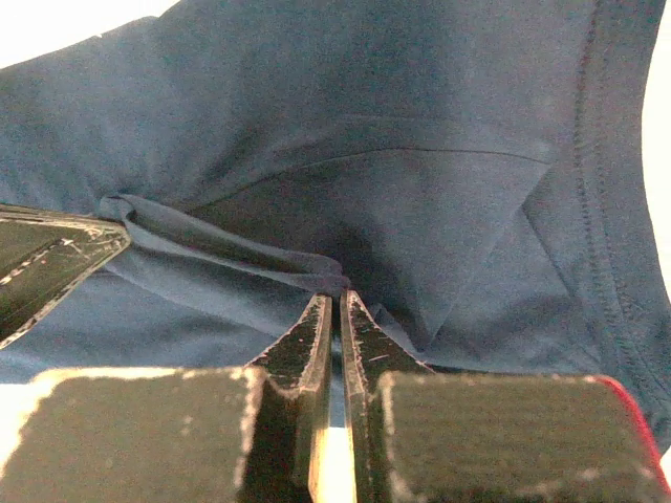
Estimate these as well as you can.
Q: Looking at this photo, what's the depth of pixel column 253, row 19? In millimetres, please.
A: about 183 millimetres
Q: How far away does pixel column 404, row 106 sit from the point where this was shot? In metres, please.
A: about 0.172 metres
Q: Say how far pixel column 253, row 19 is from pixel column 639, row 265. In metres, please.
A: about 0.195 metres
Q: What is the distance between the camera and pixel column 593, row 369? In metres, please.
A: about 0.173 metres
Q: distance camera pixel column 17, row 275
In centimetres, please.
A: about 18.9 centimetres
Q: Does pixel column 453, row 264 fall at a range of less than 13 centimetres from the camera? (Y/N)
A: N
